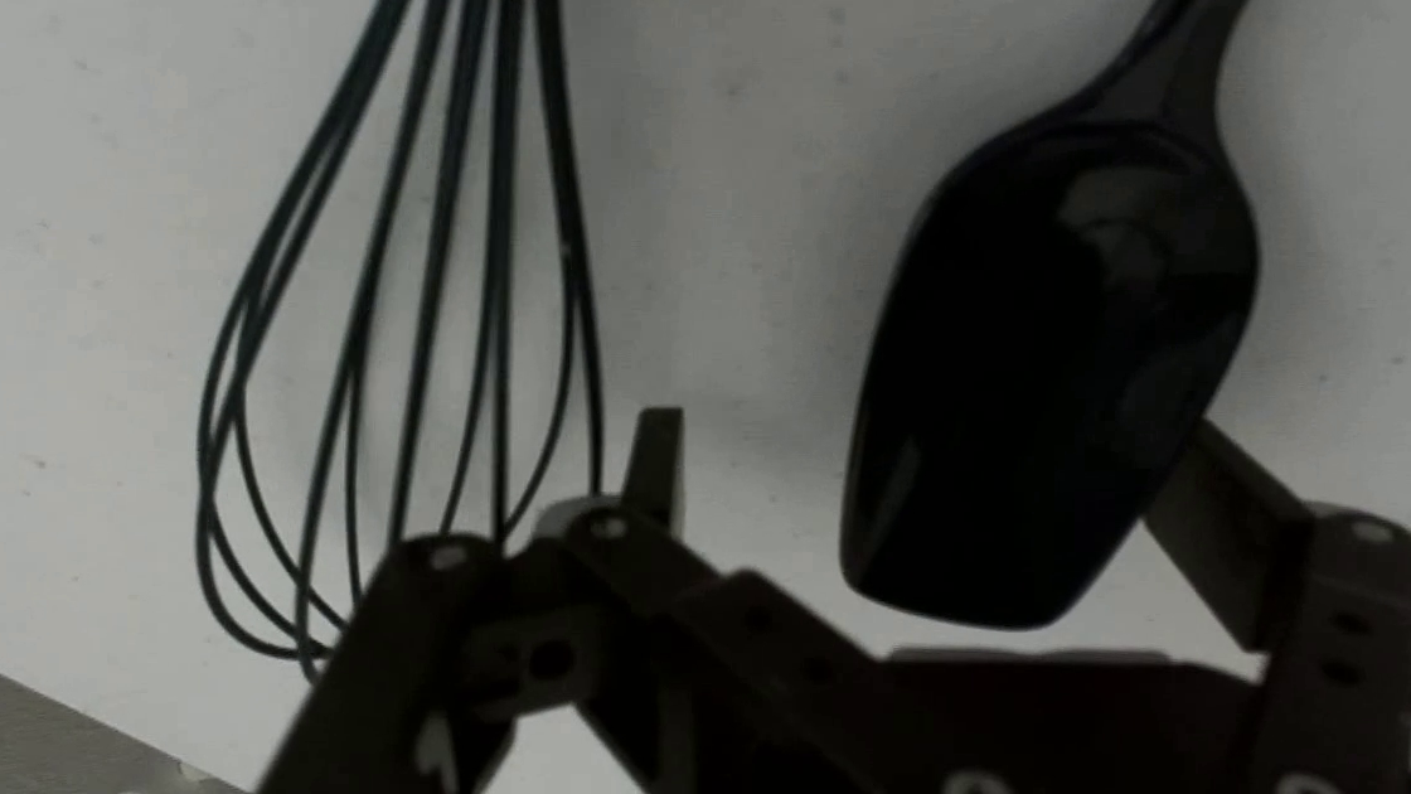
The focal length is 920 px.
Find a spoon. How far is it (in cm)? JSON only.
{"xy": [1055, 378], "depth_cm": 13.6}
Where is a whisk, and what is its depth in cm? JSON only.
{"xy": [432, 279], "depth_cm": 15.1}
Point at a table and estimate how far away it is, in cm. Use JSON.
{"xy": [728, 177], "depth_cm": 14.1}
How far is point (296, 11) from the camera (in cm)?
12.9
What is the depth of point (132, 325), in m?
0.16
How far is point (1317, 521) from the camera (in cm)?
12.6
